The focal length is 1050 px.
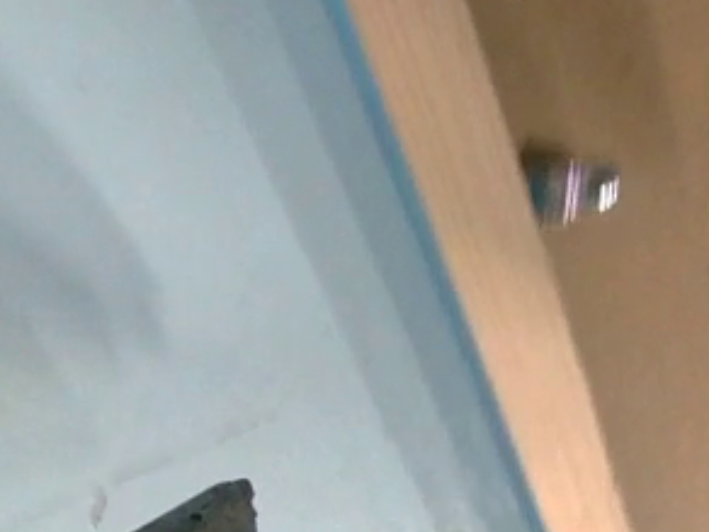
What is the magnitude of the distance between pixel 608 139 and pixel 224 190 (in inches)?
2.30

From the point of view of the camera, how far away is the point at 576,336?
0.173 metres

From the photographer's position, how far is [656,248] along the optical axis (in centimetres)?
17.0

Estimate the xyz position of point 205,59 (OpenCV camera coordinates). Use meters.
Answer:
(-0.019, -0.028, 0.151)

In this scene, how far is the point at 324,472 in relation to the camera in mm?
180

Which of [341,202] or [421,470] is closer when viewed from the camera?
[341,202]

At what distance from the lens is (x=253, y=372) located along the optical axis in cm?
17.0

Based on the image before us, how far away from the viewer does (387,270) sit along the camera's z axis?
0.552 ft

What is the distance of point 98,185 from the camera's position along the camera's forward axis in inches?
6.10

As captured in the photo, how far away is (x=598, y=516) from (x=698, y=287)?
4.8cm

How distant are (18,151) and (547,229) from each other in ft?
0.249

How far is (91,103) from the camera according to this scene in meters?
0.151

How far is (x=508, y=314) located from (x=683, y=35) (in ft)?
0.169

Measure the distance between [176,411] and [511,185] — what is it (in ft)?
0.207

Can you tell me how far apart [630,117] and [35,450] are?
10.4 cm

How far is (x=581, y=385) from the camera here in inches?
6.97

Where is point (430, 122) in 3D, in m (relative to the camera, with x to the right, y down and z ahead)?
(0.012, -0.021, 0.155)

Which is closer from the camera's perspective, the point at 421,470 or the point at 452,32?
the point at 452,32

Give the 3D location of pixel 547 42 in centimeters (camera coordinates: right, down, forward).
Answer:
(2.9, -3.3, 15.4)

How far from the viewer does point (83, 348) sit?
164 millimetres
